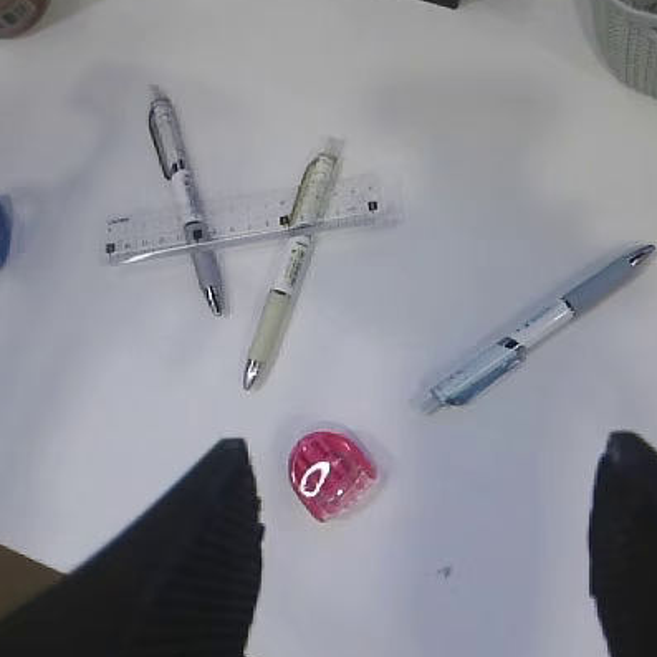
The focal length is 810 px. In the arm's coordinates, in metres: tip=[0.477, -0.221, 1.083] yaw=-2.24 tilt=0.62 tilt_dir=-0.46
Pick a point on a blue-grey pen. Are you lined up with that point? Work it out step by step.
Blue-grey pen: at (498, 359)
Going straight down, the gripper lands at: (494, 439)
Error right in the picture ≈ 0.003 m
Error up in the picture ≈ 0.039 m
Picture right, in the arm's axes = (cos(yaw), sin(yaw)) = (cos(-2.24), sin(-2.24)) = (-0.620, -0.784)
Picture up, in the arm's axes = (-sin(yaw), cos(yaw)) = (0.784, -0.620)
Move = error right * picture right + error up * picture up = 0.003 * (-0.620, -0.784) + 0.039 * (0.784, -0.620) = (0.029, -0.027) m
New position = tip + move = (0.477, -0.221) + (0.029, -0.027) = (0.506, -0.248) m
Distance to move = sqrt(0.029^2 + (-0.027)^2) = 0.040 m
Lined up (within 0.02 m)? 0.040 >= 0.02, so no
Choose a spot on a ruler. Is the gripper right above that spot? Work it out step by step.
Ruler: at (245, 219)
Going straight down, the gripper lands at: (494, 439)
Error right in the picture ≈ -0.138 m
Error up in the picture ≈ 0.123 m
Picture right, in the arm's axes = (cos(yaw), sin(yaw)) = (cos(-2.24), sin(-2.24)) = (-0.620, -0.784)
Picture up, in the arm's axes = (-sin(yaw), cos(yaw)) = (0.784, -0.620)
Move = error right * picture right + error up * picture up = -0.138 * (-0.620, -0.784) + 0.123 * (0.784, -0.620) = (0.182, 0.032) m
New position = tip + move = (0.477, -0.221) + (0.182, 0.032) = (0.659, -0.189) m
Distance to move = sqrt(0.182^2 + 0.032^2) = 0.185 m
Lined up (within 0.02 m)? 0.185 >= 0.02, so no
